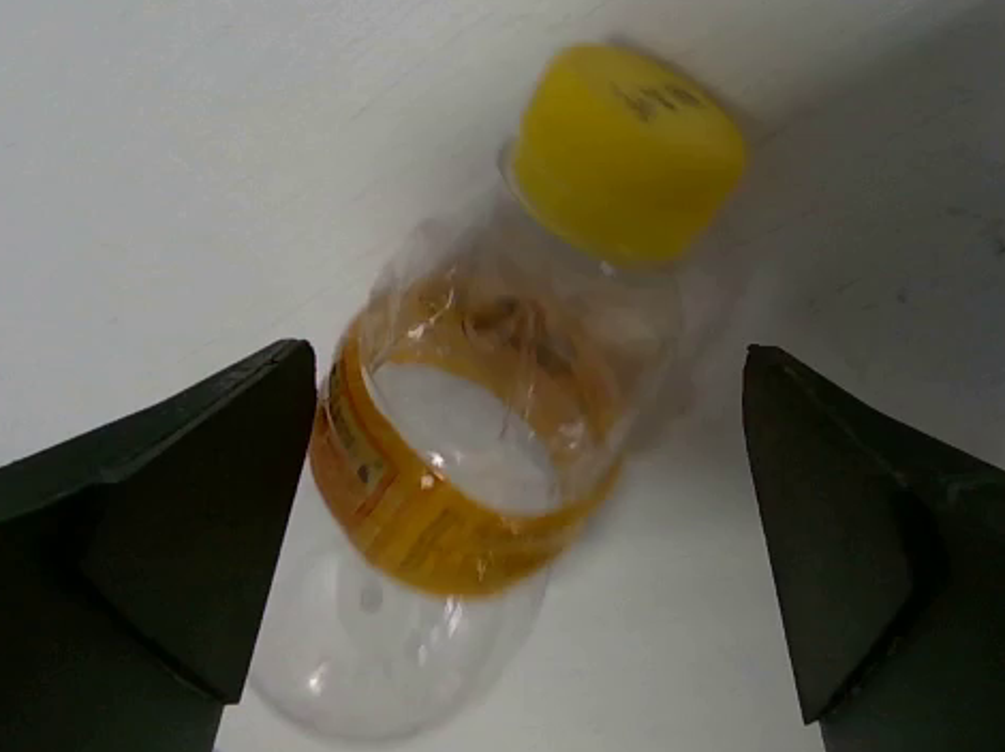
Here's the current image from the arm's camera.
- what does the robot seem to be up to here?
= Picking up a plastic bottle
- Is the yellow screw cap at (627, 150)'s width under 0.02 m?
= no
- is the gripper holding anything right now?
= Nothing, jaws look open
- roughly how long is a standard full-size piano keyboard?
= A standard 88-key piano keyboard is about 1.2 metres long.
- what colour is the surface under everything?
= White or light grey
